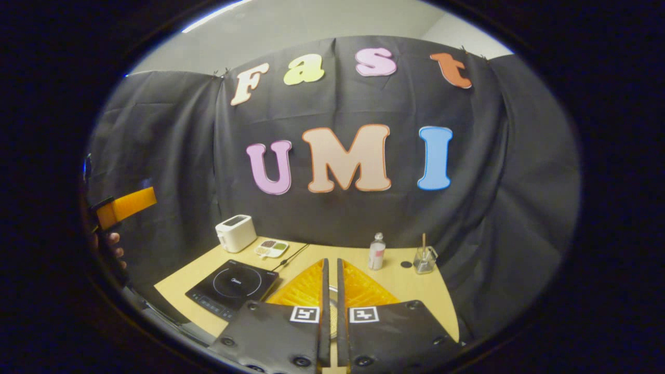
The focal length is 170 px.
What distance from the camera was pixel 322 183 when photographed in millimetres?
754

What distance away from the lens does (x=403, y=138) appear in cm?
62.8

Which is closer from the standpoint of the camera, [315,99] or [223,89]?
[315,99]

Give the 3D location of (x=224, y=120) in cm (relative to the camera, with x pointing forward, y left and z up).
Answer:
(79.3, 68.0, 50.3)

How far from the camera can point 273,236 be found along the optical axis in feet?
2.980

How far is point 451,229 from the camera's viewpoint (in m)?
0.678

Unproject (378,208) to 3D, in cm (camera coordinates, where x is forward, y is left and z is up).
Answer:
(73.4, -20.6, -8.8)

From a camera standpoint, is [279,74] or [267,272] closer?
[267,272]

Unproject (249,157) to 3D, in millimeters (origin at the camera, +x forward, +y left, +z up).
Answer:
(806, 452, 208)

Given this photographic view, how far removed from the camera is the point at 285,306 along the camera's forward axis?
0.064 m

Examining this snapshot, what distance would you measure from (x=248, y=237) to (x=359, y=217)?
625 mm

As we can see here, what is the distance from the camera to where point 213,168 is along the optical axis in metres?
0.886

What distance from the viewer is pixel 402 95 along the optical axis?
1.878 feet

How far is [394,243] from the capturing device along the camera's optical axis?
76.6cm

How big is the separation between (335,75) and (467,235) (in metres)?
1.146

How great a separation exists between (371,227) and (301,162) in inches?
18.86

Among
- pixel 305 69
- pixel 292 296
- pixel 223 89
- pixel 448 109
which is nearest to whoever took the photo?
pixel 292 296

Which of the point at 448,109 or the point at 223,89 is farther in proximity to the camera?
the point at 223,89

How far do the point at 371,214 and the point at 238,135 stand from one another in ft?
2.845

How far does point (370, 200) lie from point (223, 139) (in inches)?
37.18

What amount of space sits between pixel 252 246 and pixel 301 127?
0.763 m

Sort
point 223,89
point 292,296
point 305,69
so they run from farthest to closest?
point 223,89 > point 305,69 > point 292,296

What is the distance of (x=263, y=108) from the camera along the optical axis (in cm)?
72.2
